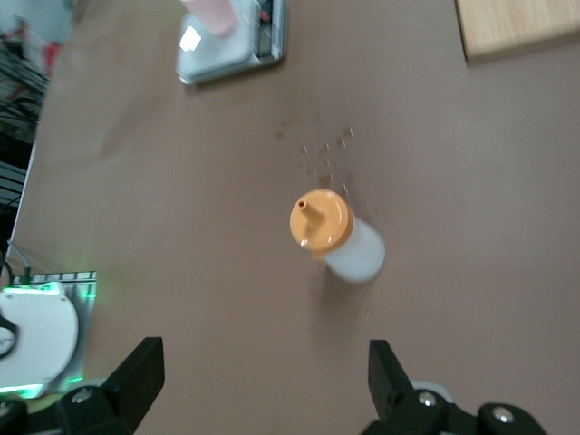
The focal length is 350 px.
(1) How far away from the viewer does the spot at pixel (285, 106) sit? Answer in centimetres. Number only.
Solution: 55.0
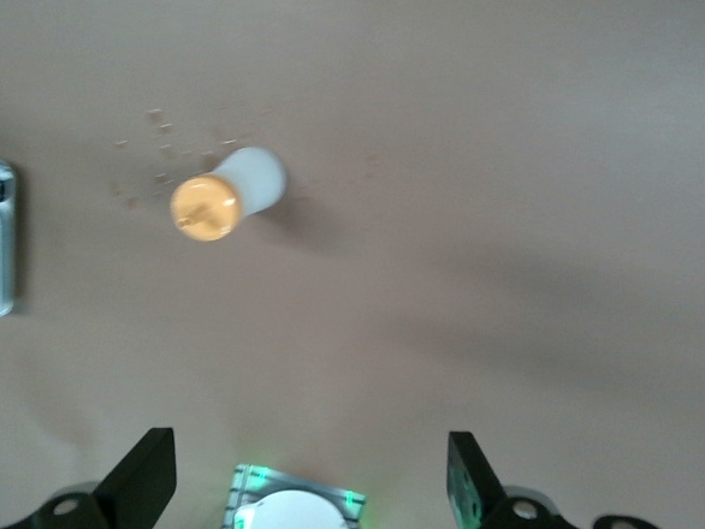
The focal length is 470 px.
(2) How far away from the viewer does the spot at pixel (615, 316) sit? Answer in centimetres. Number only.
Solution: 56.0
